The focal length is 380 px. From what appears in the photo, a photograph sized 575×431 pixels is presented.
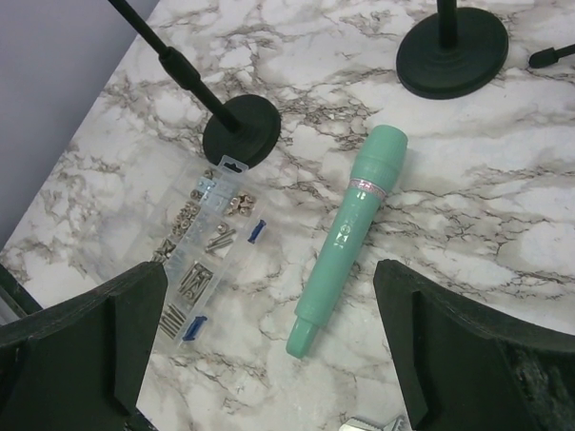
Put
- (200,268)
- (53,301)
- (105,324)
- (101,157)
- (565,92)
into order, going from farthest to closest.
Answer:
(101,157) > (53,301) > (200,268) > (565,92) > (105,324)

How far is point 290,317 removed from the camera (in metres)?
0.376

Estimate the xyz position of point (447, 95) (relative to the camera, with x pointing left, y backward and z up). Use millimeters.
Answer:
(-165, -385, 123)

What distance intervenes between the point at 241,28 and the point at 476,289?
48.9 centimetres

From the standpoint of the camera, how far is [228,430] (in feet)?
1.182

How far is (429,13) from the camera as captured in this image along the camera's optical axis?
43.7 centimetres

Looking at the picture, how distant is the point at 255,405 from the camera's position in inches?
14.11

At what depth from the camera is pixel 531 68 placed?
36.5cm

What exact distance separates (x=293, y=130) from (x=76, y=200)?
37.6 cm

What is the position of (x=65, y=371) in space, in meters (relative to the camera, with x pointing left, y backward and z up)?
(0.049, -0.081, -0.035)

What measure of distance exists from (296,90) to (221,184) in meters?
0.153

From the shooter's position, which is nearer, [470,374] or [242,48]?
[470,374]

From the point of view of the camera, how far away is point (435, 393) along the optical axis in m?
0.091

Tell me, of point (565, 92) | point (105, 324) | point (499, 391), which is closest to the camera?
point (499, 391)

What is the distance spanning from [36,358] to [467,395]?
8.7cm

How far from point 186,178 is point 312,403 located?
31.8cm

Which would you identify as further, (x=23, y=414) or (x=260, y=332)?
(x=260, y=332)

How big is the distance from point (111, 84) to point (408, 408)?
0.721 metres

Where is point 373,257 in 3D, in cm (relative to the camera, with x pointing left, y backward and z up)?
(-8.3, -36.3, -4.1)

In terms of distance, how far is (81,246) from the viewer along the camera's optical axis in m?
0.545

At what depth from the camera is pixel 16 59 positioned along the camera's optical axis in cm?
59.5

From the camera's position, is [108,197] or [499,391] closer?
[499,391]

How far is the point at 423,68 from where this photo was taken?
0.397 metres
